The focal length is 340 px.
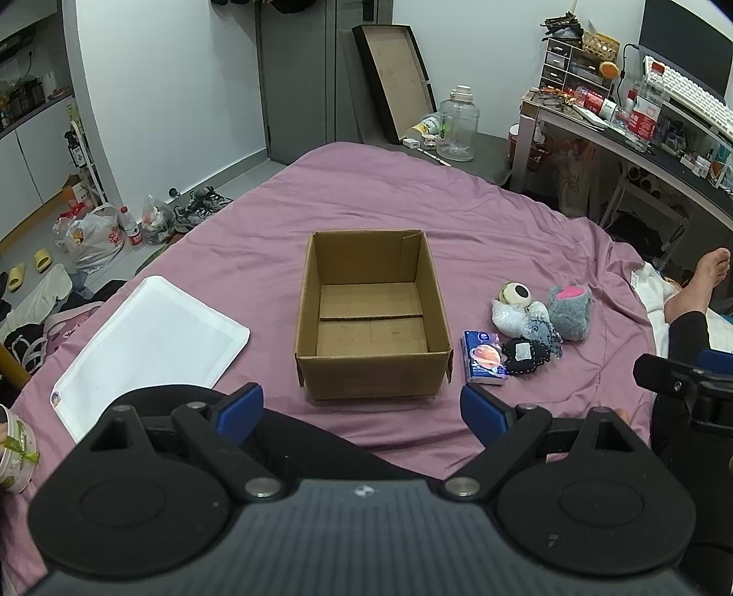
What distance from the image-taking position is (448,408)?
0.369 meters

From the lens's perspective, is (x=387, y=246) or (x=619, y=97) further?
(x=619, y=97)

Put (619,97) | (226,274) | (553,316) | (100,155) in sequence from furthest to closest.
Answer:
(100,155), (619,97), (226,274), (553,316)

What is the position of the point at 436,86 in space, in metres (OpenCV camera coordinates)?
(0.275, -0.820, 1.060)

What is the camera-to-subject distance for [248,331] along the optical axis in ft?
1.447

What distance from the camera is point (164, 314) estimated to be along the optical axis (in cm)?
46.1

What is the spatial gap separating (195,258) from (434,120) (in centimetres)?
85.6

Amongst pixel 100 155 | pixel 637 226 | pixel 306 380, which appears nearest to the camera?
pixel 306 380

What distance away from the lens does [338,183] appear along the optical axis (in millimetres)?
707

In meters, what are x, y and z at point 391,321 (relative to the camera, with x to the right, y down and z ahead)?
(0.038, 0.019, 0.448)

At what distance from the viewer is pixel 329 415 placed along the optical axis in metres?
0.364

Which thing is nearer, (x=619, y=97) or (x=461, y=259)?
(x=461, y=259)

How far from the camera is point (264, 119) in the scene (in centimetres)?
160.7

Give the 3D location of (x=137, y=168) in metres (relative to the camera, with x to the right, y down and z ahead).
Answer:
(-0.960, -0.589, 1.132)

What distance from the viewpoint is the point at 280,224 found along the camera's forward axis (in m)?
0.610

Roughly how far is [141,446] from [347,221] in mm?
581

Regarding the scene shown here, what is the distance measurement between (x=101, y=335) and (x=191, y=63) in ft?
4.352

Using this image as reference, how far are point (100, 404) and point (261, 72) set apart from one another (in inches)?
67.08

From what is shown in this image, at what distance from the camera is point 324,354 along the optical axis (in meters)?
0.417

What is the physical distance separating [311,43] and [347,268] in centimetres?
132.3

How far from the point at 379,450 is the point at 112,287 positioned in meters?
1.241

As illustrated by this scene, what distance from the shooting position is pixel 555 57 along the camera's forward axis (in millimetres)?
653

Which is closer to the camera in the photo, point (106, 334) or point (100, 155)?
point (106, 334)
